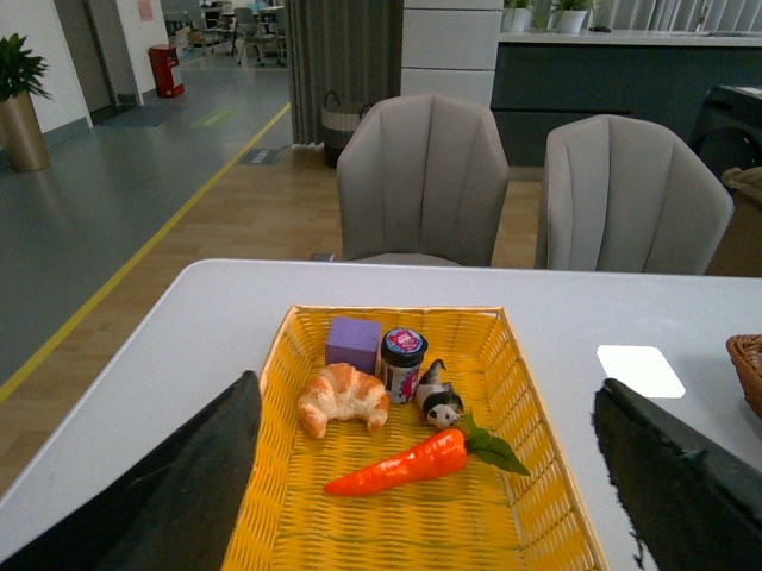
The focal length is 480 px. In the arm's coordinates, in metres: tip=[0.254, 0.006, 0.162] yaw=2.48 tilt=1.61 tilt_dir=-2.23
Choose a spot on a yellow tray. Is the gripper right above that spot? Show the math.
Yellow tray: pixel (524, 524)
Spot straight below the gripper: below the picture
Offset right in the picture ≈ 0.129 m
Offset up in the picture ≈ 0.194 m
Picture right, in the arm's axes = (cos(yaw), sin(yaw)) = (cos(2.48), sin(2.48)) = (-0.789, 0.614)
Picture up, in the arm's axes = (-sin(yaw), cos(yaw)) = (-0.614, -0.789)
Move = offset right · picture right + offset up · picture up = 0.129 · (-0.789, 0.614) + 0.194 · (-0.614, -0.789) = (-0.221, -0.074) m
New position = tip + move = (0.254, 0.006) + (-0.221, -0.074) = (0.033, -0.068) m
Length of the move = √((-0.221)² + (-0.074)²) = 0.233 m
Lined up (within 0.02 m)? 0.233 ≥ 0.02, so no
